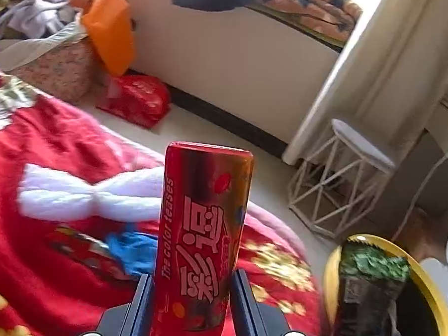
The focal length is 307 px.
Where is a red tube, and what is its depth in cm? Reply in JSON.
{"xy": [201, 241], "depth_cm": 11.1}
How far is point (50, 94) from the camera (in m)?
1.214
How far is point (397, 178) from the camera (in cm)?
123.7
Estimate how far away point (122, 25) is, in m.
1.219
